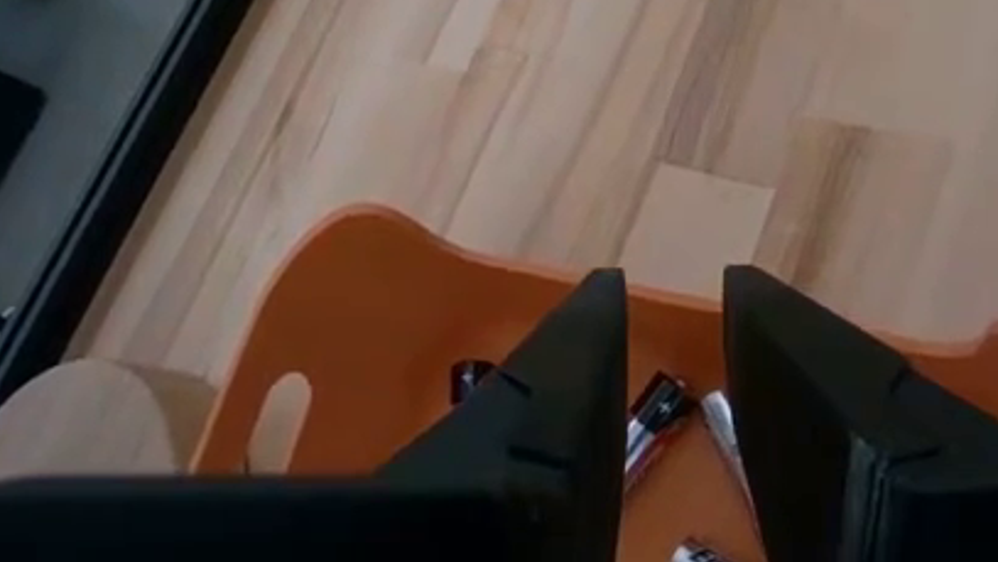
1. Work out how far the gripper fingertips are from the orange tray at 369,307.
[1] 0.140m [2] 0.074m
1
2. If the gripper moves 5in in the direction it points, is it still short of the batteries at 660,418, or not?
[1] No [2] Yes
1
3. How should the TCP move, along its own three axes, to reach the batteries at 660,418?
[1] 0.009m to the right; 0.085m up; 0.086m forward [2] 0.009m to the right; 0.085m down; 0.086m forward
2
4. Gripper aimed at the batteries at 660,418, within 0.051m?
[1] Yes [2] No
2
